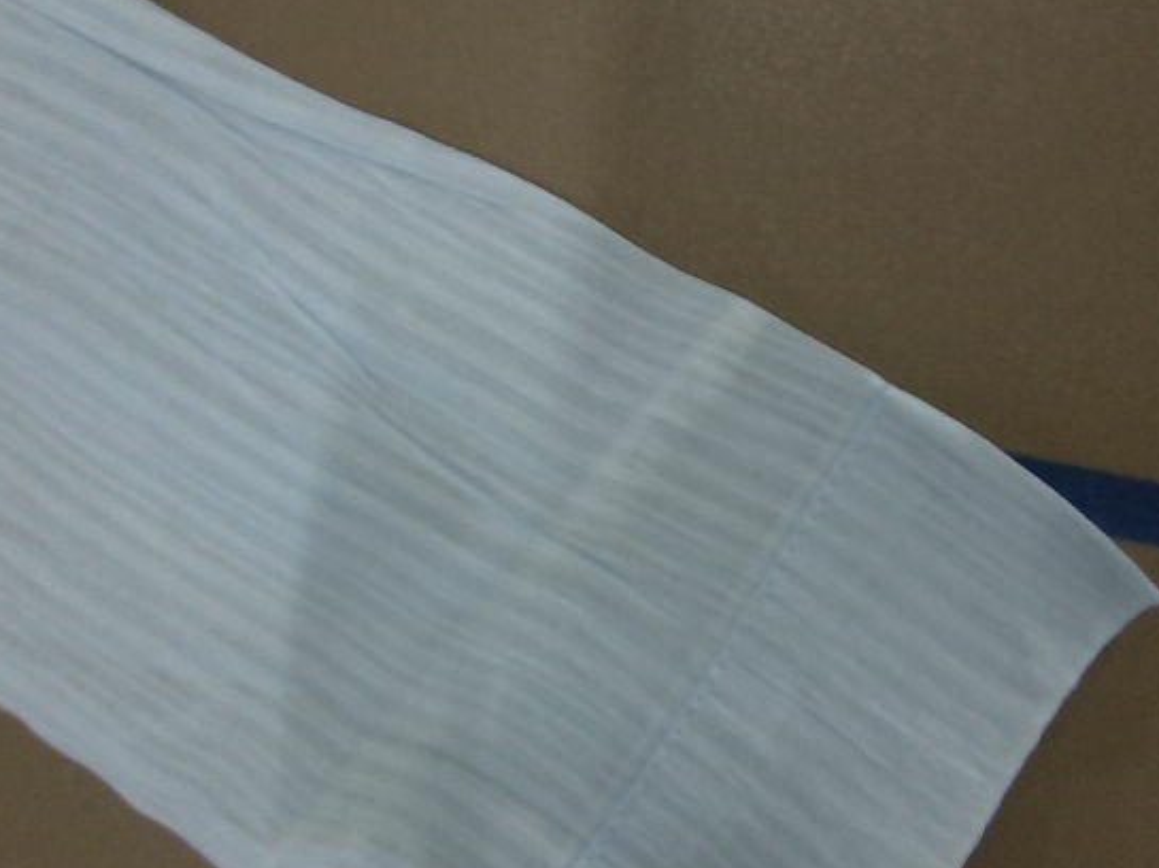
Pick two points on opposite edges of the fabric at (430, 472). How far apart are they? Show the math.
Actual span ≈ 12.4 cm
Edge pixels: (219, 867), (572, 209)
Span in pixels = sqrt((572 - 219)^2 + (867 - 209)^2) = 747 px
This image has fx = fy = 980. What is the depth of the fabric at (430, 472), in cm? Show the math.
Depth = focal length * actual span / span in pixels = 980 * 12.4 / 747 = 16.3 cm
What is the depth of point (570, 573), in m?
0.16
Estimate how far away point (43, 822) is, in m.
0.17
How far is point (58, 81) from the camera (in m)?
0.17
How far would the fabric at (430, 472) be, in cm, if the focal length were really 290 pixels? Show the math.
Depth = focal length * actual span / span in pixels = 290 * 12.4 / 747 = 4.8 cm
